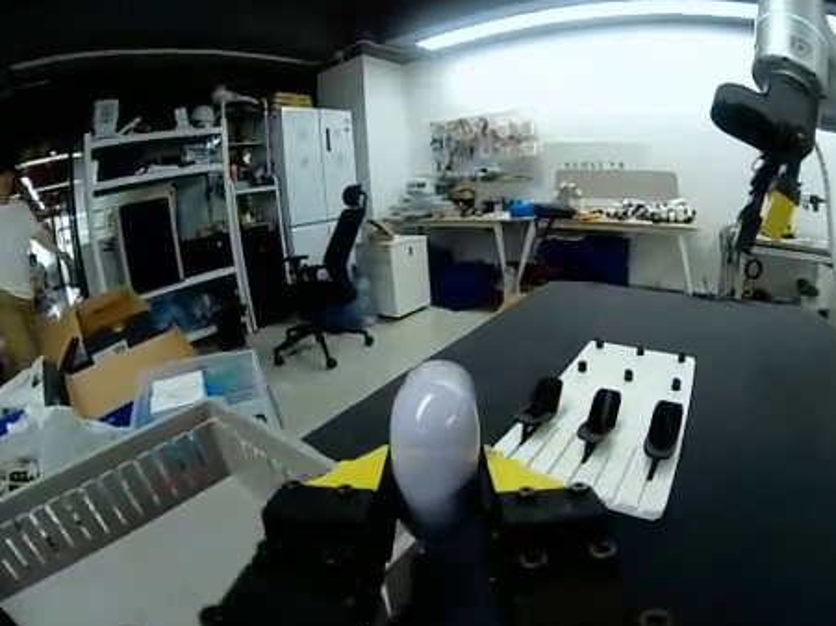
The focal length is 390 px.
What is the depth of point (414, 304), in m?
3.196
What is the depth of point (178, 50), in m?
2.486
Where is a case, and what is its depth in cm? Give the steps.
Location: (438, 425)
Edge pixels: (390, 442), (481, 442)
Span in the image = 481 - 390 = 91 px
True span ≈ 2.2 cm
Distance from the camera = focal length * true span / span in the image = 390 * 2.2 / 91 = 9.4 cm
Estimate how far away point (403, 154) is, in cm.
394.3
